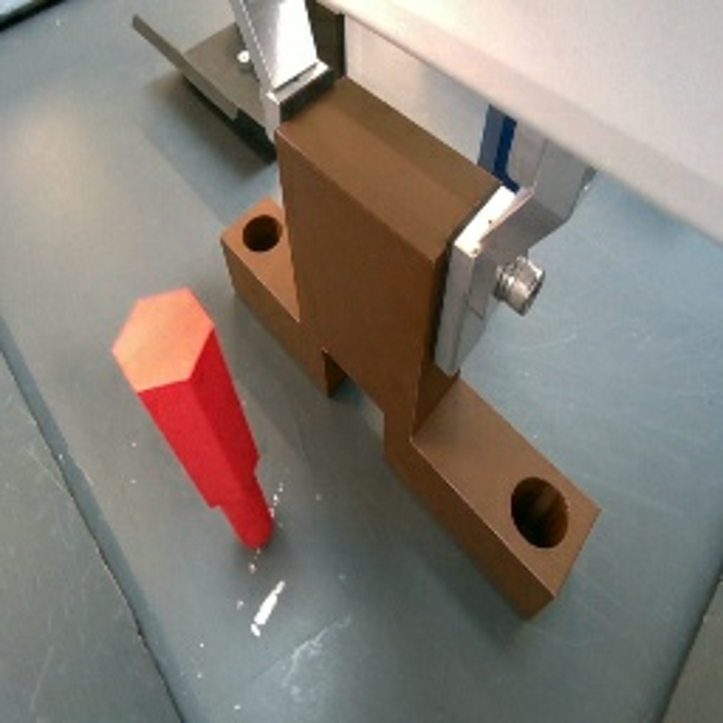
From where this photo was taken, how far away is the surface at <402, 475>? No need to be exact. 19 cm
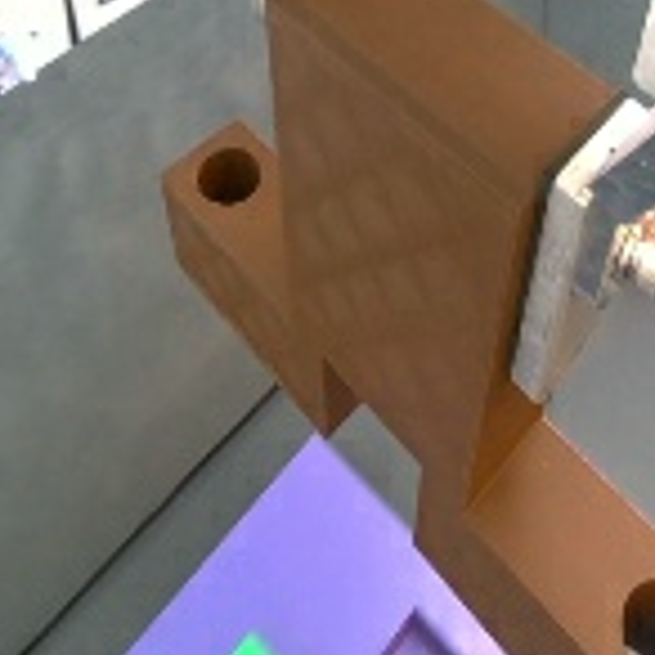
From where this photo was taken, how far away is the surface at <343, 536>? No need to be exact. 39 cm
